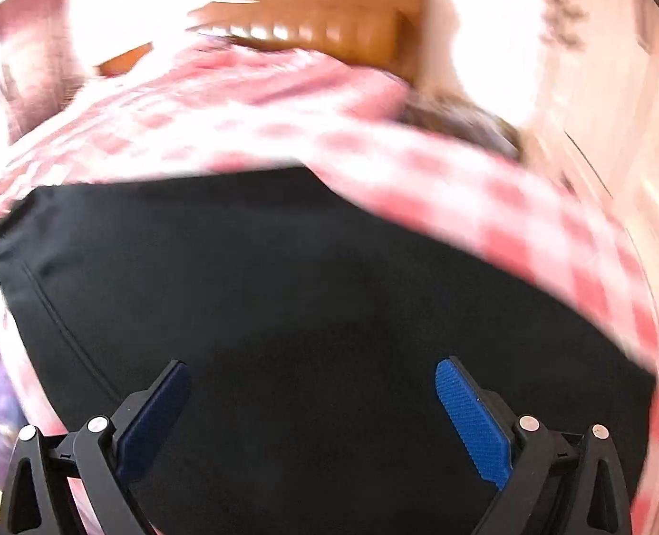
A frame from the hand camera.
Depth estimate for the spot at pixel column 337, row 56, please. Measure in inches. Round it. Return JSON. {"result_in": 51}
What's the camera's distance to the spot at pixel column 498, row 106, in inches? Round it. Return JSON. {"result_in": 50}
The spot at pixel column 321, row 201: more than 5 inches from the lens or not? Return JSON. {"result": true}
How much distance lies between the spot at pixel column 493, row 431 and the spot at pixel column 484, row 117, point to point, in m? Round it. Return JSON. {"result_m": 1.58}
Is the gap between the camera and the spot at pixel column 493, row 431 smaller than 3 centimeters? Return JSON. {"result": false}
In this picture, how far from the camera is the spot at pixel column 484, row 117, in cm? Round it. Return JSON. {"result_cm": 119}
